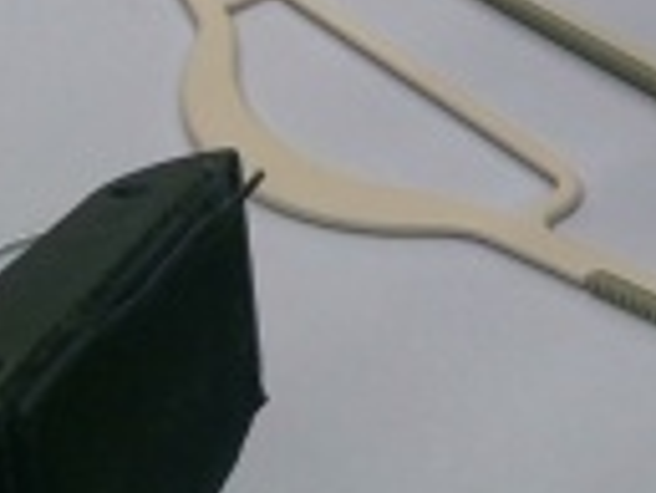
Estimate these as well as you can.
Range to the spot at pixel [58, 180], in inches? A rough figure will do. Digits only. 13
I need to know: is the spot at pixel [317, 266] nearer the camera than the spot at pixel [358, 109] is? Yes
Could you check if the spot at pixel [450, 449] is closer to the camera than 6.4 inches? No
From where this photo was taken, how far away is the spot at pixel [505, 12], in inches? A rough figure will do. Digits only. 14
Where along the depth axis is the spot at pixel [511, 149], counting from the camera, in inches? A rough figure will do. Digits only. 12
